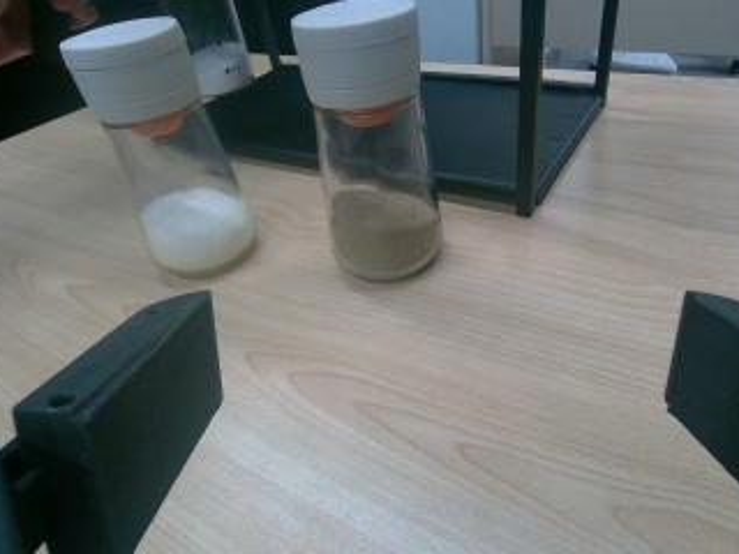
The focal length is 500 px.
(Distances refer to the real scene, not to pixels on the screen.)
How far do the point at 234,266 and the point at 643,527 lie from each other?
10.73 inches

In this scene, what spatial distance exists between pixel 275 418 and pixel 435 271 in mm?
133

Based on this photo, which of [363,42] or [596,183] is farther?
[596,183]

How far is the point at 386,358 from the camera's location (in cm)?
26.3

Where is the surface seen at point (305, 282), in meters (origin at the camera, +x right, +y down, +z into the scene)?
(-0.039, 0.004, 0.321)

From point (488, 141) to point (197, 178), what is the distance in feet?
0.767

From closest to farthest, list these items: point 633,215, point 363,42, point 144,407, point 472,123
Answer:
1. point 144,407
2. point 363,42
3. point 633,215
4. point 472,123

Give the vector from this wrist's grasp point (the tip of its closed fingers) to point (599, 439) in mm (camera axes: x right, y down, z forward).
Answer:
(84, 64, 100)

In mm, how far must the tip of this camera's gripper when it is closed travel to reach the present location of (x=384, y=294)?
192

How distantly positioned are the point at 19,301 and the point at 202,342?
32.5cm

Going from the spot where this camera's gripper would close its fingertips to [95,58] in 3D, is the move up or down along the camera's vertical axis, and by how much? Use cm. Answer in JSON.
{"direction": "up", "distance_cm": 11.0}

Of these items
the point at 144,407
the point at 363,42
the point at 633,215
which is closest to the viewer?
the point at 144,407

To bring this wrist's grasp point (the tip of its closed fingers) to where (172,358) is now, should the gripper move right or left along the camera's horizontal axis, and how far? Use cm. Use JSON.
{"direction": "left", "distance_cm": 4.5}

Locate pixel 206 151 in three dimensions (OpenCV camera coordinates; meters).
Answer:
(-0.096, -0.075, 0.304)

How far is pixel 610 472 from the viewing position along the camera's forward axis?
0.199 m

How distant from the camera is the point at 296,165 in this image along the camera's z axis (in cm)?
44.8

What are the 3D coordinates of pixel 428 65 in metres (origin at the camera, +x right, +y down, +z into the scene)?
(0.075, -0.267, 0.631)

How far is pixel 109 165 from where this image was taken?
51.1cm

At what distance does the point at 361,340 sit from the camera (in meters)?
0.276

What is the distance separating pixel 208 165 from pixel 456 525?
0.780 feet

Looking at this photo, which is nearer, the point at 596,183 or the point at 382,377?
the point at 382,377

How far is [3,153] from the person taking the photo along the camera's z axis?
0.568 meters

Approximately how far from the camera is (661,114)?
0.444m

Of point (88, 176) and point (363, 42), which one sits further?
point (88, 176)

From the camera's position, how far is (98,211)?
1.417ft

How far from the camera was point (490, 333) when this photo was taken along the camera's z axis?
0.268 m

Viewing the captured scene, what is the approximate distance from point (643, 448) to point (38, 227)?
1.493 ft
